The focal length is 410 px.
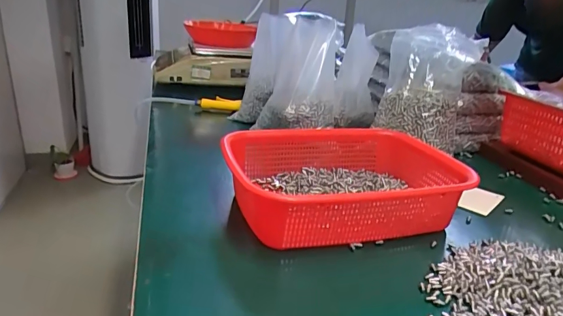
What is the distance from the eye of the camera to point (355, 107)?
733 mm

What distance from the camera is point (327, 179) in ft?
1.848

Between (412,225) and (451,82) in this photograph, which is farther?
(451,82)

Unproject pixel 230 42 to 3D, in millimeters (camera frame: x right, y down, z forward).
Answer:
(-146, -332, 1172)

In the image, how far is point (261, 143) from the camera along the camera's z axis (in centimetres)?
56.9

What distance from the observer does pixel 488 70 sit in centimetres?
74.6

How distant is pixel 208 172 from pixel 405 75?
1.202ft

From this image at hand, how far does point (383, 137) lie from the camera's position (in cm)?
61.3

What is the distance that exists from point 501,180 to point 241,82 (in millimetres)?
704

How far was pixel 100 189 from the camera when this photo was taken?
2.520 meters

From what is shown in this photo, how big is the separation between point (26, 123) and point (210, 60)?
1960mm

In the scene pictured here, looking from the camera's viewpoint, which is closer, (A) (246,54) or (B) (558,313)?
(B) (558,313)

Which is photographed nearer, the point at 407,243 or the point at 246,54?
the point at 407,243

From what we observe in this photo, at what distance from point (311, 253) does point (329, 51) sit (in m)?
0.399

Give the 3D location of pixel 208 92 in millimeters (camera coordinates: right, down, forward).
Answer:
(-204, -182, 1130)

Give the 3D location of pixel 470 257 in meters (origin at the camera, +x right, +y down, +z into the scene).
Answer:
(0.200, 0.105, 0.430)

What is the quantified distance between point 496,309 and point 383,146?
0.971 feet

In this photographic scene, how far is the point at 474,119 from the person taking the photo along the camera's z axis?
0.751 meters

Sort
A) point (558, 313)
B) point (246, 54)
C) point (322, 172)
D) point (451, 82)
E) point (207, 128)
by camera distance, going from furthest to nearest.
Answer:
point (246, 54)
point (207, 128)
point (451, 82)
point (322, 172)
point (558, 313)

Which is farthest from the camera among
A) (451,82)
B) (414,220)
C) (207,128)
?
(207,128)

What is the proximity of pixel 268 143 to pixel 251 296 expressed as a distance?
9.78 inches

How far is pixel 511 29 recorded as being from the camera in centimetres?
153.2

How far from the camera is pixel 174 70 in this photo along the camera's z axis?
1.134 meters
